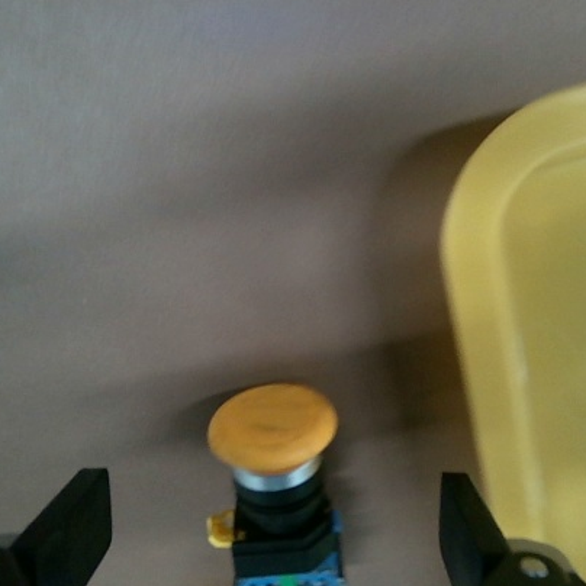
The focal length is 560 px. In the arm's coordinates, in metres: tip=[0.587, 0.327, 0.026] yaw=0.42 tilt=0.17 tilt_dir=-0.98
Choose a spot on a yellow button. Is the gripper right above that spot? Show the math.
Yellow button: pixel (276, 490)
Going straight down, the gripper lands at: (281, 480)
Error right in the picture: about -0.002 m
Error up in the picture: about -0.005 m
Picture right, in the arm's axes = (cos(yaw), sin(yaw)) = (cos(0.42), sin(0.42)) = (0.913, 0.408)
Picture up, in the arm's axes = (-sin(yaw), cos(yaw)) = (-0.408, 0.913)
Move = error right * picture right + error up * picture up = -0.002 * (0.913, 0.408) + (-0.005) * (-0.408, 0.913) = (0.000, -0.005) m
Target = tip + move = (0.587, 0.327) + (0.000, -0.005) = (0.587, 0.322) m
Length of the move = sqrt(0.000^2 + (-0.005)^2) = 0.005 m
Lined up (within 0.02 m)? 0.005 < 0.02, so yes
